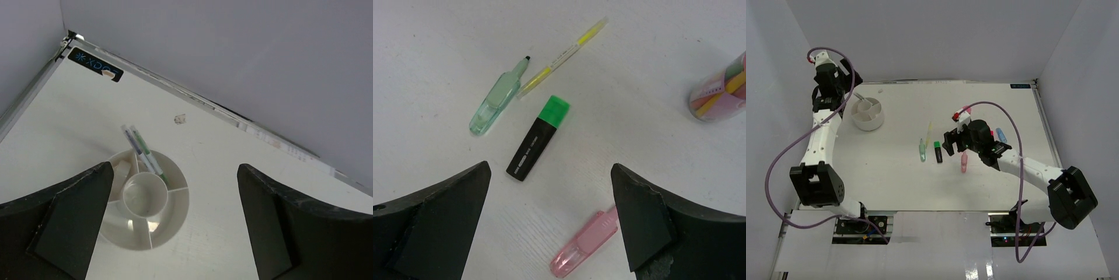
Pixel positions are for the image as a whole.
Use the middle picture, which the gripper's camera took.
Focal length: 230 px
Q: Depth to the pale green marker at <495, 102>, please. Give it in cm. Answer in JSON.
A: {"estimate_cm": 27.5}
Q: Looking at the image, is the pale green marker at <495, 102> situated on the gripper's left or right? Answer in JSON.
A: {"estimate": "left"}
